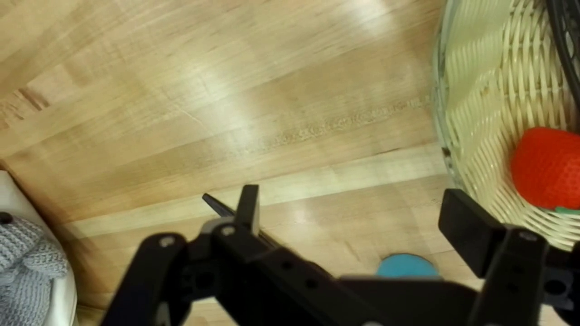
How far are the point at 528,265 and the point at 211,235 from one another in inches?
3.72

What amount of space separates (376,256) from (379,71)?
168 millimetres

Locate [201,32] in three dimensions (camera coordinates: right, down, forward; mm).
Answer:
(-63, -93, 237)

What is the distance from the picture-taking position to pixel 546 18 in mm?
174

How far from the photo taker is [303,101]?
241mm

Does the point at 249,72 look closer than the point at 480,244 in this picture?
No

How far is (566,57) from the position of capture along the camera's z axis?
176 millimetres

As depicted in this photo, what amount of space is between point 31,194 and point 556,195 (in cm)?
52.8

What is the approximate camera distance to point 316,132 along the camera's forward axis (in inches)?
9.89

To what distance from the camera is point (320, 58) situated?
22.2 cm

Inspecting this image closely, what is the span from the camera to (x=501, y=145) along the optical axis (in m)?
0.21

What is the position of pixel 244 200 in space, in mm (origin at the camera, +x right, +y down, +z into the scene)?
(-19, 16, 137)

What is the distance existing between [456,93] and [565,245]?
14.2 centimetres

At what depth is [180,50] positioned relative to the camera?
250 mm

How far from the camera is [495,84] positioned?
0.642 ft

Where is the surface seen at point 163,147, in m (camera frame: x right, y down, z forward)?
(-0.117, -0.014, 0.307)

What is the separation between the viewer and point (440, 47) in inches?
7.03

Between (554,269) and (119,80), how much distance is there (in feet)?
1.01

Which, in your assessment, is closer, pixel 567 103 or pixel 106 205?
pixel 567 103

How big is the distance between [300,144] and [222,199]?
10.7cm

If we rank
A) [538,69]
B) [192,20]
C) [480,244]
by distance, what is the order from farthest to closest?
[192,20]
[538,69]
[480,244]

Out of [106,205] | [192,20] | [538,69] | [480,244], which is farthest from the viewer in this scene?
[106,205]

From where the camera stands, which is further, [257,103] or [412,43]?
[257,103]
